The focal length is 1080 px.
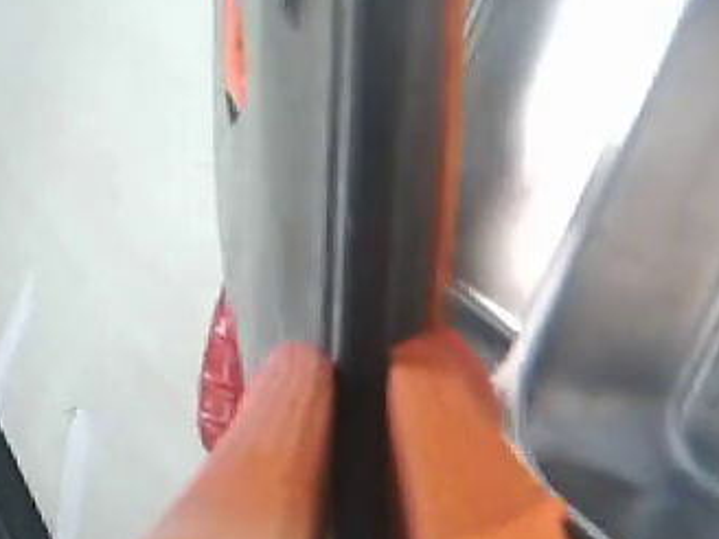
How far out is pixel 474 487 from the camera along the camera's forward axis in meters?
0.088

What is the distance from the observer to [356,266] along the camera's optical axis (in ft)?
0.344

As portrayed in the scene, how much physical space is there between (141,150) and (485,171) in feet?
0.797

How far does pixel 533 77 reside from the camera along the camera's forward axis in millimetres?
319

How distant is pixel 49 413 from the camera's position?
538 millimetres

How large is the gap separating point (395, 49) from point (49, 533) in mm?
458

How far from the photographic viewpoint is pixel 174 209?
1.595ft

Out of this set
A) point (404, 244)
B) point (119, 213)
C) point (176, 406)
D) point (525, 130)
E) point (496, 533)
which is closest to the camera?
point (496, 533)

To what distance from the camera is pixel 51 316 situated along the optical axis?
56.1cm

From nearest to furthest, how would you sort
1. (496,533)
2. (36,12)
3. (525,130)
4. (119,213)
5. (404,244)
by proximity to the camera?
1. (496,533)
2. (404,244)
3. (525,130)
4. (119,213)
5. (36,12)

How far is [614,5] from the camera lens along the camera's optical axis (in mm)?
301

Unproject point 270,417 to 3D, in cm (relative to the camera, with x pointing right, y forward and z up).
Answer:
(-0.8, 9.8, -1.3)

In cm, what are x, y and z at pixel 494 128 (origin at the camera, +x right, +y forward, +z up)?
(4.1, 32.8, 4.2)

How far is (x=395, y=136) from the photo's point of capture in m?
0.102

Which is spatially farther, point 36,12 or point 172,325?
point 36,12

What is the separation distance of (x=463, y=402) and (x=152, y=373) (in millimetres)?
384

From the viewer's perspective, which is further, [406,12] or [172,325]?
[172,325]

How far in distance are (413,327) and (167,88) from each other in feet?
1.403

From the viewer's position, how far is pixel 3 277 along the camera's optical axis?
62.0cm

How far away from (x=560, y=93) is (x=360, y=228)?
22.1 centimetres

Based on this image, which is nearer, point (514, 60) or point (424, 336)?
point (424, 336)

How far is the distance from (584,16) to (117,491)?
0.290 meters

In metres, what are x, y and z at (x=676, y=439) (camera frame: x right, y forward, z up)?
(0.078, 0.272, -0.042)
